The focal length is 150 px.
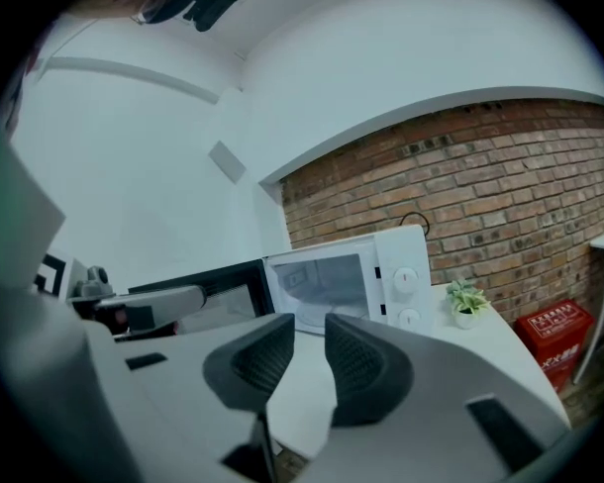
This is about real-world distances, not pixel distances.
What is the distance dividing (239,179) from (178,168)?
0.33m

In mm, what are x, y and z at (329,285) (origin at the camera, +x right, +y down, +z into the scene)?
(119, 195, 638)

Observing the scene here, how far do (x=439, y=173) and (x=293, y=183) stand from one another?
2.326 ft

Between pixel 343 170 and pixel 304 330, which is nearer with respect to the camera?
pixel 304 330

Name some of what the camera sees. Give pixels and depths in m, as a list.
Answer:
- microwave (403, 274): 0.199 m

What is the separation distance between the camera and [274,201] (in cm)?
85.7

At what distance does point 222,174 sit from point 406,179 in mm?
932

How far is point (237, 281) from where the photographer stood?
1.266 feet

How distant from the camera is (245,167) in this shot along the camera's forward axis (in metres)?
0.74

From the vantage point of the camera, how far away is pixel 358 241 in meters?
0.28

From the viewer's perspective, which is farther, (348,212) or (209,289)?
(348,212)

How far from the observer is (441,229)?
434mm

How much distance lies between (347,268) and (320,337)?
0.29 m

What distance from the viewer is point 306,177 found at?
2.535 ft

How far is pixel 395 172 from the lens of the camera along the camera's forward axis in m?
0.52

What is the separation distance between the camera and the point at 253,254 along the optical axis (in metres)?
0.75

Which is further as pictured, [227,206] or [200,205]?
[227,206]

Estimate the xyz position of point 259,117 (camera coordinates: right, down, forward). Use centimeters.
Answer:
(-25.4, -73.3, 71.6)
